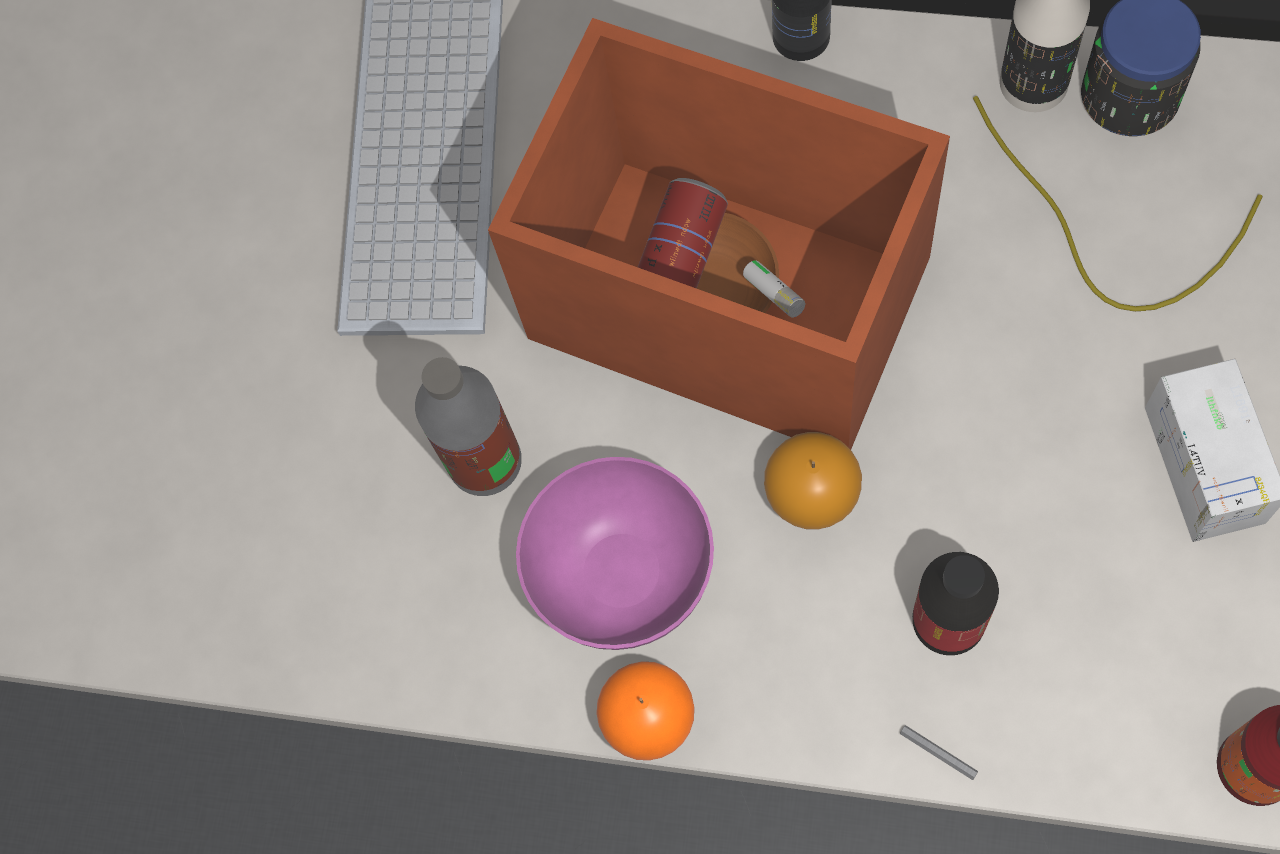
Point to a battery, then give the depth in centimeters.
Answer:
(774, 289), 152.3 centimeters

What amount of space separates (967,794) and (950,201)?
1.709ft

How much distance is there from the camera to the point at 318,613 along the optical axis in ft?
4.980

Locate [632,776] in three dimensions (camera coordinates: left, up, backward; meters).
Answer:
(0.009, -0.398, -2.052)

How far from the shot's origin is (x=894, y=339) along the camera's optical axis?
154.2 centimetres

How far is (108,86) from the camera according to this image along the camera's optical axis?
170.9cm

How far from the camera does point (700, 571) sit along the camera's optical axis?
146.8 cm

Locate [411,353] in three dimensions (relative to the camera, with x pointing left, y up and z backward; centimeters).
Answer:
(20.2, 6.5, -159.1)

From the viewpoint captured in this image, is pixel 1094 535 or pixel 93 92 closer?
pixel 1094 535

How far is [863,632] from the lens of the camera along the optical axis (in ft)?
4.839

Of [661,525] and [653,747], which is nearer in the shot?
[653,747]

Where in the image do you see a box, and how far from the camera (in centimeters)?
(1214,450), 142.5 centimeters

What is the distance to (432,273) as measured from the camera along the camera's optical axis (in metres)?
1.599

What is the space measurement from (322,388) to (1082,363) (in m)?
0.660

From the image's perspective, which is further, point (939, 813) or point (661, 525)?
point (939, 813)

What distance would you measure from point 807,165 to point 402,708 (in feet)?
1.834

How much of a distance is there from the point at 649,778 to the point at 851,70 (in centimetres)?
84.9

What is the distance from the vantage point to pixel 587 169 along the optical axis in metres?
1.528

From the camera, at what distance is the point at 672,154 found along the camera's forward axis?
61.97 inches
